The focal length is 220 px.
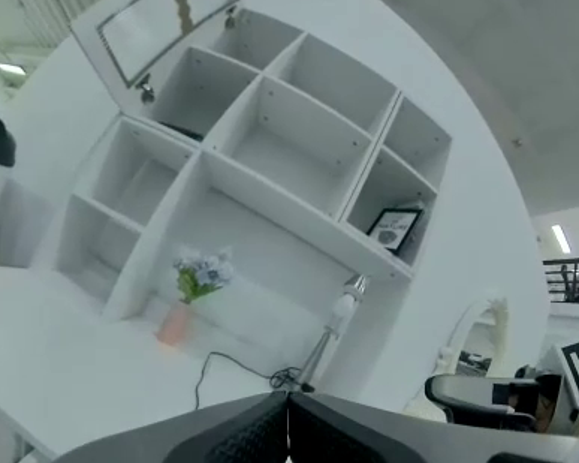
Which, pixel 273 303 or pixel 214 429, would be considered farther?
pixel 273 303

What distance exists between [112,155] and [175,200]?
0.901ft

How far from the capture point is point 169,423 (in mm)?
57

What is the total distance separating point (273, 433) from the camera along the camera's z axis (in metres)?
0.07

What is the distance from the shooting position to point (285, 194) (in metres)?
0.58

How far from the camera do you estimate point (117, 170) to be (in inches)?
24.64

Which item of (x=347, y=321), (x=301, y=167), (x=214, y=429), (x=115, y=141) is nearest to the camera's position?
(x=214, y=429)

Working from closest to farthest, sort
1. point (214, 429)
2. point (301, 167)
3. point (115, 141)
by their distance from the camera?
point (214, 429) < point (115, 141) < point (301, 167)

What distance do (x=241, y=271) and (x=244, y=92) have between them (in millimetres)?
565

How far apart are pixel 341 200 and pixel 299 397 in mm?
592

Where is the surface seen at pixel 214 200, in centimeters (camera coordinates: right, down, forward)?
(-26.0, -11.5, 78.0)

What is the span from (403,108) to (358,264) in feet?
2.10

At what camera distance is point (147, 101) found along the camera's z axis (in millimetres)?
610

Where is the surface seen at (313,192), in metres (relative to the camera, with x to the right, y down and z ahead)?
(0.090, -0.149, 0.866)

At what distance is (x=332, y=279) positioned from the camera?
32.20 inches

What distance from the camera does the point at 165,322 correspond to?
0.54m

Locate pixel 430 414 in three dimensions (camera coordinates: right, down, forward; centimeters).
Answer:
(67.2, 81.2, 73.2)

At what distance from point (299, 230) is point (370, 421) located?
2.274ft

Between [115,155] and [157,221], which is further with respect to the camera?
[115,155]

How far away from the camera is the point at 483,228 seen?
1.08 meters

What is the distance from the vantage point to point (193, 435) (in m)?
0.05

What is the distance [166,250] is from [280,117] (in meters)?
0.60
